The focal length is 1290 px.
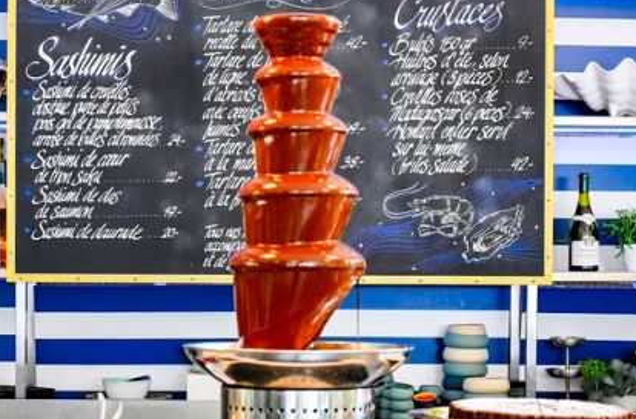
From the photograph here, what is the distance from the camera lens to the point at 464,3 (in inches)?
158

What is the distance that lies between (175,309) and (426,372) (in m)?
0.83

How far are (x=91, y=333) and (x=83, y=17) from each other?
1.02 metres

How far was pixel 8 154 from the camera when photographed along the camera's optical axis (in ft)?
12.9

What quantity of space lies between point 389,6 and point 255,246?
2467 millimetres

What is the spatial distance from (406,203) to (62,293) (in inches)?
45.1

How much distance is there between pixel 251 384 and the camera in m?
1.58

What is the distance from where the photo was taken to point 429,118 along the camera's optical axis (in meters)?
4.01

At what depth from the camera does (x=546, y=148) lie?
402 centimetres

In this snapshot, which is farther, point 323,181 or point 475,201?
point 475,201

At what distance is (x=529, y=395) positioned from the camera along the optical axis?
13.0ft

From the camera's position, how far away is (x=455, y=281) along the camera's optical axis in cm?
397

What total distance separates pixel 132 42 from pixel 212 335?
3.21 feet

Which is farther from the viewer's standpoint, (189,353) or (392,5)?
(392,5)

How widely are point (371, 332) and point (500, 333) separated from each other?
0.42 metres

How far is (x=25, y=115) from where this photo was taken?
12.8 ft

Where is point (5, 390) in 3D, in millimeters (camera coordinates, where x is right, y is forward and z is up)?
(-943, 3856, -548)

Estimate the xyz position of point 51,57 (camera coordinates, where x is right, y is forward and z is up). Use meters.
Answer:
(-0.82, 3.92, 0.47)

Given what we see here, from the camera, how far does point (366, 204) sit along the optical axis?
3985mm

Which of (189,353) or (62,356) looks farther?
(62,356)

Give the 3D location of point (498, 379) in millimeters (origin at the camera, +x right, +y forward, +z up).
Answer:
(547, 3975, -518)
